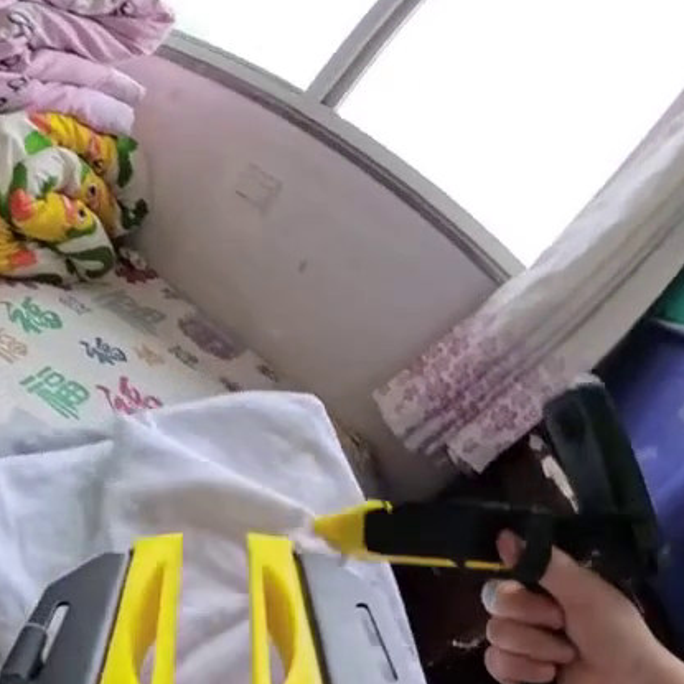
Operator: Estimate the depth separation of the spot at (x=271, y=358) relative to the spot at (x=529, y=309).
a) 10.9 inches
b) 19.1 inches
Robot: a
Operator: What depth would a depth sensor at the camera report for the spot at (x=510, y=244)?
a) 435.5 inches
b) 51.4 inches
c) 104.8 inches
d) 213.6 inches
Robot: b
Operator: does the spot at (x=7, y=401) sit closer to the lens than the spot at (x=467, y=287) does
a) Yes
b) No
Robot: a
Operator: What is the distance between the camera and the spot at (x=300, y=246)?
a) 46.3 inches
b) 95.4 inches
c) 22.5 inches
Robot: a
Operator: How far is the spot at (x=292, y=134) from where the picture was taken?
a) 44.7 inches
b) 21.7 inches
Robot: a
Operator: need distance the spot at (x=292, y=134) to the spot at (x=467, y=287)
a) 12.0 inches
b) 21.2 inches
Robot: b
